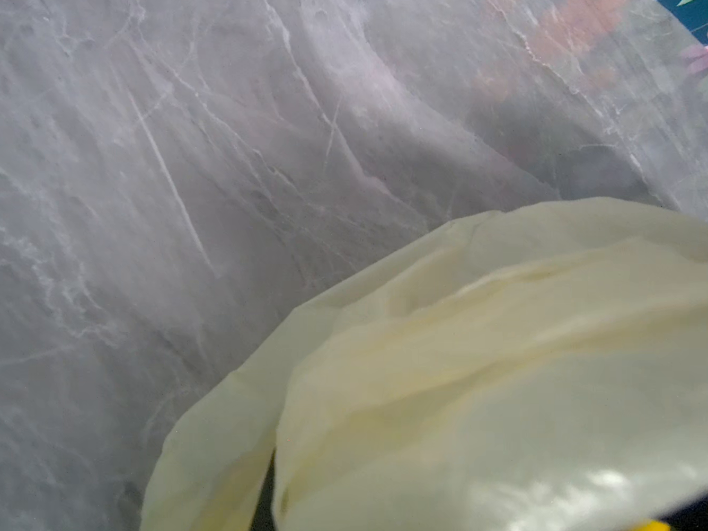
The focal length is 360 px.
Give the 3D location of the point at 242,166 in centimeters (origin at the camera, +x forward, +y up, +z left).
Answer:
(13.2, 3.6, 4.4)

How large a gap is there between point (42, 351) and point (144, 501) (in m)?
0.05

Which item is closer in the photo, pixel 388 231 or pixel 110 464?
pixel 110 464

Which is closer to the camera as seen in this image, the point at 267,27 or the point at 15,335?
the point at 15,335

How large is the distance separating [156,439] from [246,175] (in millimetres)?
90

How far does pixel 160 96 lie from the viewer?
120mm

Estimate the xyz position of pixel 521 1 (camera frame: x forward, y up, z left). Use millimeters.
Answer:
(246, 158, -104)

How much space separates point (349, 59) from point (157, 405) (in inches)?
6.20

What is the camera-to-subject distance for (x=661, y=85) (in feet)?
1.05

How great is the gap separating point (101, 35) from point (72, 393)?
11.4 centimetres

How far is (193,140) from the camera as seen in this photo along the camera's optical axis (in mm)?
124

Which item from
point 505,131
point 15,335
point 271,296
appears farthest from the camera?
point 505,131

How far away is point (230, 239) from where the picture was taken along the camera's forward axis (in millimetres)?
125

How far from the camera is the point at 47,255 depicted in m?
0.10

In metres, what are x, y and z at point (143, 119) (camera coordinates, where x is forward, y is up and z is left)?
(0.116, 0.049, 0.075)

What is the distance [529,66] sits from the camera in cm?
23.8

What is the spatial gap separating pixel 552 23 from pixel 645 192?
0.407ft

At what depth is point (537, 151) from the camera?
22.6cm

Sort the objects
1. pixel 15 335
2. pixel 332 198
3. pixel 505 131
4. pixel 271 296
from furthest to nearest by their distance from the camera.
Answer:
pixel 505 131 > pixel 332 198 > pixel 271 296 > pixel 15 335

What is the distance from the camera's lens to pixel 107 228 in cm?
10.5

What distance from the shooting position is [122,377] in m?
0.10

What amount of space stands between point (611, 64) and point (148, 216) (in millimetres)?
329
